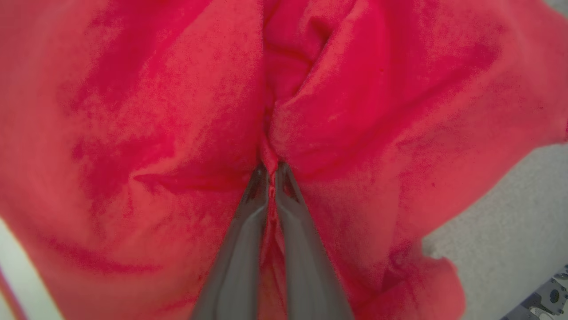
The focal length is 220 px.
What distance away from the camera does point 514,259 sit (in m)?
0.12

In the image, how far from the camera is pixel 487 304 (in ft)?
0.40

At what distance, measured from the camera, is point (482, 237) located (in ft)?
0.39

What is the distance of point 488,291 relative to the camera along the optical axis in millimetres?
122

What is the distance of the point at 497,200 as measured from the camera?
4.62 inches

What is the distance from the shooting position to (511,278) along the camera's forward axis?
123mm

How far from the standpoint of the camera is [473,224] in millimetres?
116

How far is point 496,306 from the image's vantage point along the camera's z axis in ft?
0.41

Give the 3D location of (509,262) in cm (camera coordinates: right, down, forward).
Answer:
(13.6, 6.6, 12.2)

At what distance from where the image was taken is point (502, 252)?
121mm
